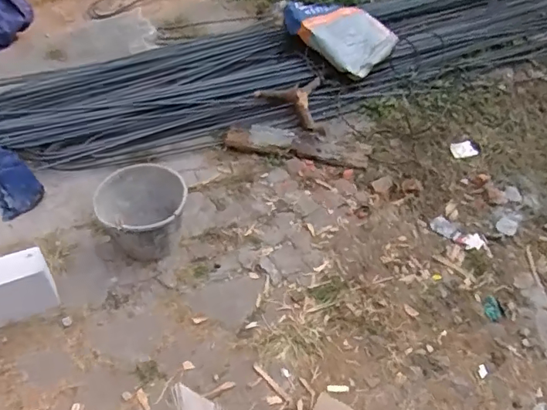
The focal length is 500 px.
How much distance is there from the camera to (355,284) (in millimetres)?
1623

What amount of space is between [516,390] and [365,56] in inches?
58.61

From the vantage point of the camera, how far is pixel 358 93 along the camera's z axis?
223.1cm

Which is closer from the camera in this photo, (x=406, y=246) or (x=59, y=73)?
(x=406, y=246)

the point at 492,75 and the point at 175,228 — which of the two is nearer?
the point at 175,228

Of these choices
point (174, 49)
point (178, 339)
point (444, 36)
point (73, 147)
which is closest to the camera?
point (178, 339)

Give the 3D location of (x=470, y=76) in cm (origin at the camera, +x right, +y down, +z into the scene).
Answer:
(89.2, -58.6, 236.4)

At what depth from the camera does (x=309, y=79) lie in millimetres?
2249

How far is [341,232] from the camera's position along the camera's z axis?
1751 millimetres

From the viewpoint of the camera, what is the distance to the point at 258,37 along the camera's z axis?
2.417 meters

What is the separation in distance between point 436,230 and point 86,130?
1.356 metres

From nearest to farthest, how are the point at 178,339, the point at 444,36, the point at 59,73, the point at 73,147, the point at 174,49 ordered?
the point at 178,339, the point at 73,147, the point at 59,73, the point at 174,49, the point at 444,36

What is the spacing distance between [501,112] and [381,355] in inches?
50.52

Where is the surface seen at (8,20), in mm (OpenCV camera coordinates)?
(-1177, -820, 2140)

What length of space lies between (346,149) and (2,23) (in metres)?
1.583

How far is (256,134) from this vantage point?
2026mm

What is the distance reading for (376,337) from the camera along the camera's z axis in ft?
4.944

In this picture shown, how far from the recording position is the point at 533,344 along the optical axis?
1.495 meters

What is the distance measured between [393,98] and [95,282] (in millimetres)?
1461

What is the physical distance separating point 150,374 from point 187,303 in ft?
0.792

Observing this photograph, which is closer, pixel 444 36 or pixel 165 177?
pixel 165 177

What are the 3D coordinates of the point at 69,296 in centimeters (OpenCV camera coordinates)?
(-63.0, 28.1, 149.8)

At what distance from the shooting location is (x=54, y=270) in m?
1.589
